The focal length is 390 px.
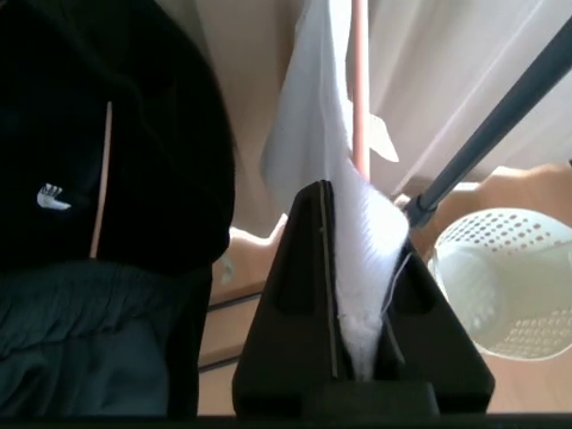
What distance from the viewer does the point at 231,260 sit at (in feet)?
4.152

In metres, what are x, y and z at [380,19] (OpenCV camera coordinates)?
(0.127, -0.261, 0.507)

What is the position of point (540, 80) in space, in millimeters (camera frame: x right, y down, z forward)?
(185, -98, 267)

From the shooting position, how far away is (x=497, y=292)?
1.168 m

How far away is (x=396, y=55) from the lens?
1.886 feet

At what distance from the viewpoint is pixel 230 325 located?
1.201m

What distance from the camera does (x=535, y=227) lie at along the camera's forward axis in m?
0.992

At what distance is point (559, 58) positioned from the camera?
0.247 metres

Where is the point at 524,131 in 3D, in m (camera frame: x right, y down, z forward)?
(0.550, -0.191, 0.848)

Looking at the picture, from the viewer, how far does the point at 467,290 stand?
3.880 feet

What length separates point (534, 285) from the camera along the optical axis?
1.084 m

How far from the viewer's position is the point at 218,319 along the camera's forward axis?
120.8 centimetres

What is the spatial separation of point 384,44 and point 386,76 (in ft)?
0.244
